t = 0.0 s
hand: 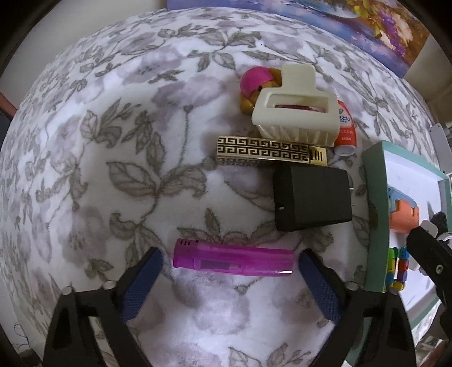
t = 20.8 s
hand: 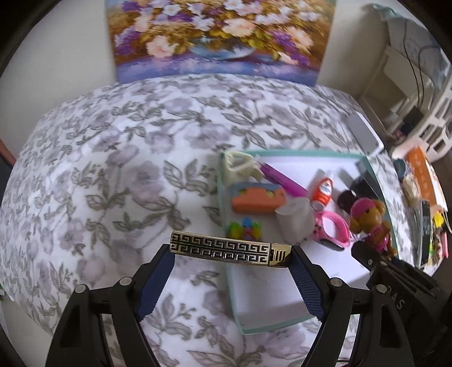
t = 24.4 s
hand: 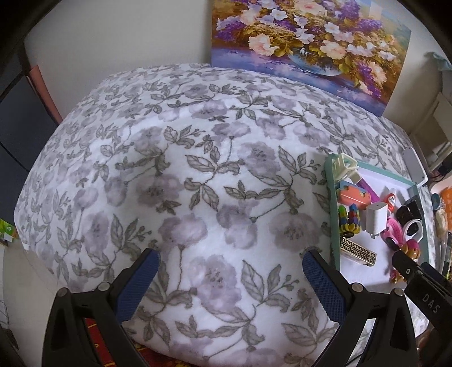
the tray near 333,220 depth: 0.214 meters.
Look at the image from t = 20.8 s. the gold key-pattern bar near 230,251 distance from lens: 0.103 meters.
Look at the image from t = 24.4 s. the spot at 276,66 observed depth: 0.385 meters.
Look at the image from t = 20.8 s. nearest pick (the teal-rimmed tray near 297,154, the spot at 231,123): The teal-rimmed tray near 297,154.
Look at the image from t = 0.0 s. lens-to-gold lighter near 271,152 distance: 0.108 meters.
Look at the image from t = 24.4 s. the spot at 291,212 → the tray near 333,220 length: 0.064 meters.
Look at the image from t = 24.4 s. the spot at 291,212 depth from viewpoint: 0.235 meters.
